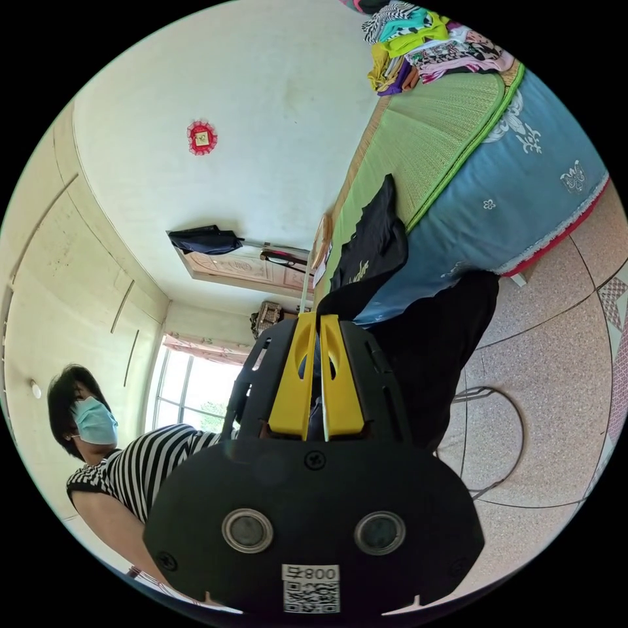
- Which object lies further away from the lens, point (163, 357) or point (309, 168)?
a) point (163, 357)
b) point (309, 168)
- a)
- Find the distance between point (223, 367) and the camera.
a) 7610 millimetres
b) 3509 millimetres
c) 35803 millimetres
d) 16507 millimetres
- b)
- the depth at point (449, 228)?
a) 569 millimetres
b) 144 millimetres
c) 286 millimetres
- c)
- What depth would a depth sensor at the camera report for point (246, 167)?
a) 706 millimetres
b) 1074 millimetres
c) 464 millimetres
d) 1633 millimetres
- b)
- I wonder if point (263, 197) is further away from the camera than point (361, 158).
a) No
b) Yes
- b)
